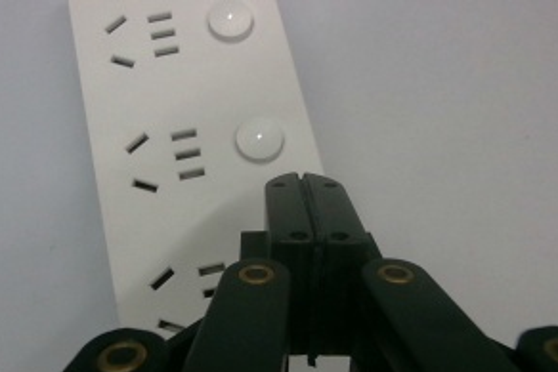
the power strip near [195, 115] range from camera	13.3cm
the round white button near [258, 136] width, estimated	1.5cm
